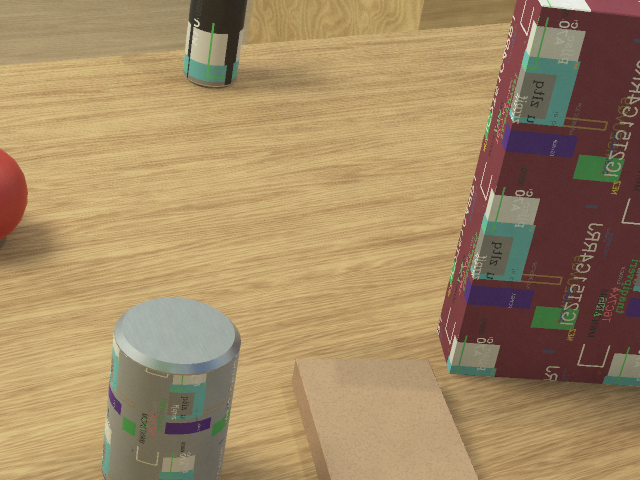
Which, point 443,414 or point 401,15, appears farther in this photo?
point 401,15

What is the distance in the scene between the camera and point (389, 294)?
1080 mm

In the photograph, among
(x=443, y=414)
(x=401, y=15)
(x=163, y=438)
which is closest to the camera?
(x=163, y=438)

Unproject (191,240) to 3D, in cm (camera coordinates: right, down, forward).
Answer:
(-10.2, 0.0, 110.2)

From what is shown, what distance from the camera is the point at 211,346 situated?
79.9 cm

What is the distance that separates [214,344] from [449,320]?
0.860 ft

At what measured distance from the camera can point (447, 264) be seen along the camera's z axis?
3.712ft

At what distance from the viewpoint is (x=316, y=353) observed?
998 millimetres

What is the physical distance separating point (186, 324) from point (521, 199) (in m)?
0.25

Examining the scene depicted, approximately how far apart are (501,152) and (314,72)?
20.61 inches

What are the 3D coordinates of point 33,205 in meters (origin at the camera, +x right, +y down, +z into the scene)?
(-0.229, -0.028, 1.110)

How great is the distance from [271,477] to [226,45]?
1.826ft

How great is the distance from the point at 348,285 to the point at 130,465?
0.31 metres

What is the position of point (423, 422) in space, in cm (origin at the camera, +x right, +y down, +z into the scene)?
(6.8, 12.0, 91.2)

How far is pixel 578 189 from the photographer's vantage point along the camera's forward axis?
92.8cm

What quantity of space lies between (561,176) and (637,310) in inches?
5.14

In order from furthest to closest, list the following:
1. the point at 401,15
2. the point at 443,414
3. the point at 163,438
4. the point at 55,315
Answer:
the point at 401,15
the point at 55,315
the point at 443,414
the point at 163,438

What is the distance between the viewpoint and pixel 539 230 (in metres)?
0.94

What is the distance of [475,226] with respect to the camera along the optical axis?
964 mm

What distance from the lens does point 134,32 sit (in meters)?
3.15

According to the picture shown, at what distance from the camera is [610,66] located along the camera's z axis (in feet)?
2.89

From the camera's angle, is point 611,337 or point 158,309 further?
point 611,337
